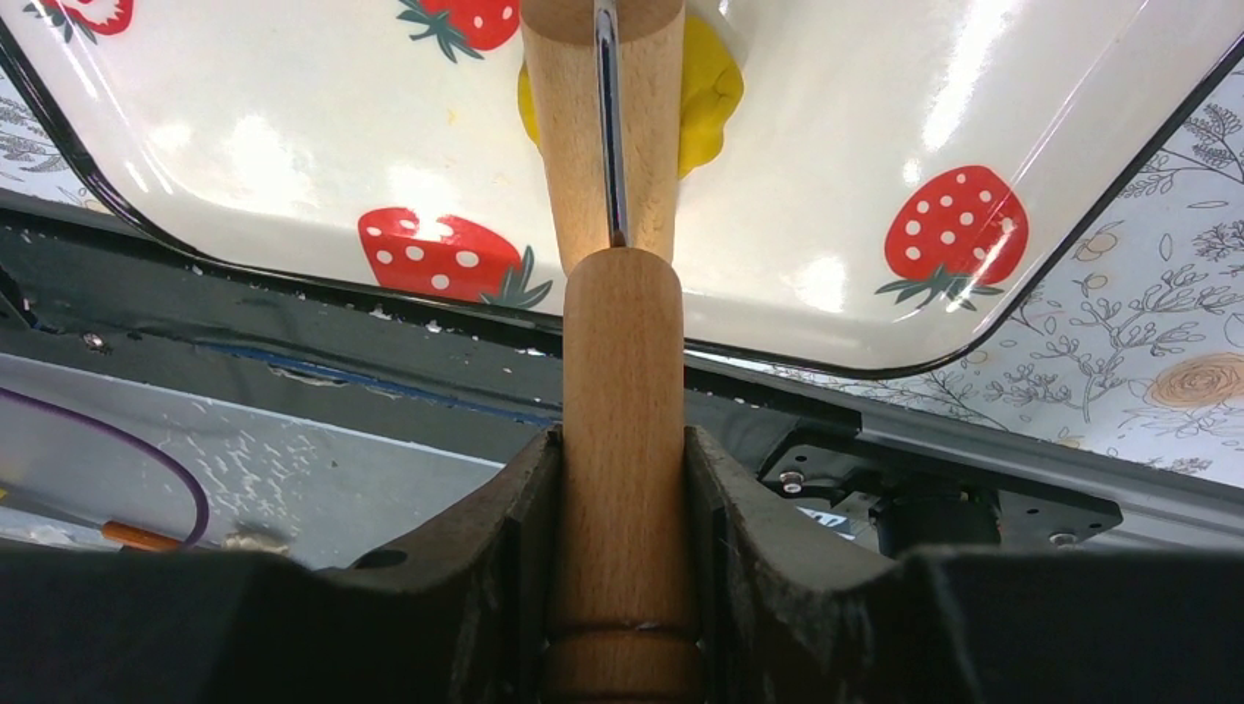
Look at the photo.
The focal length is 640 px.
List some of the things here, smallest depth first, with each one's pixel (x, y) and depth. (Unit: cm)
yellow dough: [712, 81]; 19.1 cm
white strawberry tray: [886, 182]; 21.5 cm

